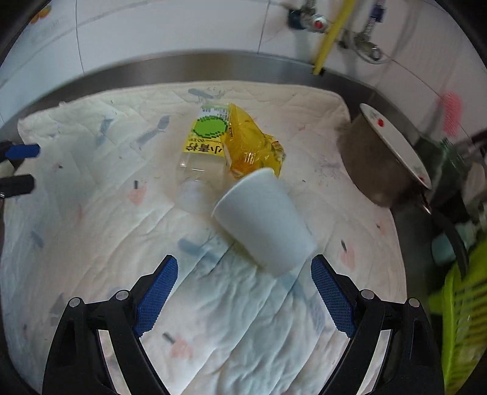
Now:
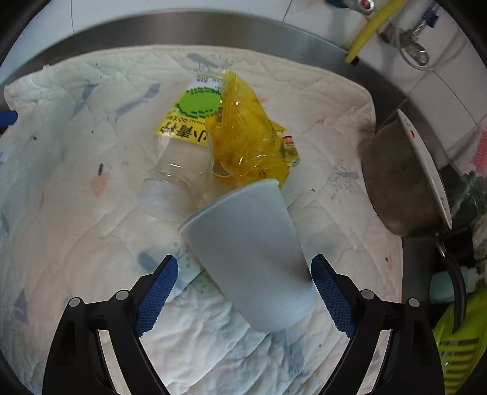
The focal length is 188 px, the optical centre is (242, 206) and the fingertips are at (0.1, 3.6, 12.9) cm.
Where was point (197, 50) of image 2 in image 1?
[195, 85]
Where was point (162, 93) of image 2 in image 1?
[172, 124]
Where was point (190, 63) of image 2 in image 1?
[191, 97]
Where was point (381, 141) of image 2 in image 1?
[352, 133]
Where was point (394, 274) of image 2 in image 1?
[388, 238]
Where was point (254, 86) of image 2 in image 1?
[245, 110]
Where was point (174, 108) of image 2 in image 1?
[191, 133]
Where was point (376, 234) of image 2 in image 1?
[364, 207]
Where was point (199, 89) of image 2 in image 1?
[206, 117]
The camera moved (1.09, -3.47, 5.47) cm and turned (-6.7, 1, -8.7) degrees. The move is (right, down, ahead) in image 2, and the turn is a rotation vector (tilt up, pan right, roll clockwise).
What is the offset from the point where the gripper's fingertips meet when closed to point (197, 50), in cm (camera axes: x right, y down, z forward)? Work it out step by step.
In image 1: (195, 85)
Lens distortion: too large to triangulate
Estimated depth ≈ 18.1 cm
Right of the camera ≈ -6.1 cm
Down from the camera ≈ -21.1 cm
From the fingertips = (right, down, depth) − fingertips = (-6.1, -21.1, 18.1) − (0.1, 3.6, 12.9) = (-6.2, -24.7, 5.2) cm
Between the fingers? no
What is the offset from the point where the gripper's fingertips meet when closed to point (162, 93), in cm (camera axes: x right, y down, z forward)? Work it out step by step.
In image 1: (172, 124)
Lens distortion: too large to triangulate
Estimated depth ≈ 19.8 cm
Right of the camera ≈ -10.5 cm
Down from the camera ≈ -14.9 cm
From the fingertips = (right, down, depth) − fingertips = (-10.5, -14.9, 19.8) − (0.1, 3.6, 12.9) = (-10.6, -18.5, 6.9) cm
Between the fingers? no
